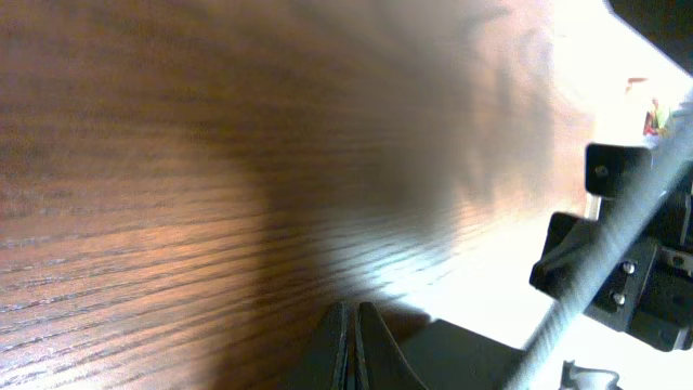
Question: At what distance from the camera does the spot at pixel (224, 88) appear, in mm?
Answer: Maybe 133mm.

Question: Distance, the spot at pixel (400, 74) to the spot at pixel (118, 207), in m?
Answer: Estimated: 0.166m.

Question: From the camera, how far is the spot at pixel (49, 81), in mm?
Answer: The depth is 96mm.

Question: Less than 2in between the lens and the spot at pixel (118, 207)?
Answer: no

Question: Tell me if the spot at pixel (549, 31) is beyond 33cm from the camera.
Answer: yes

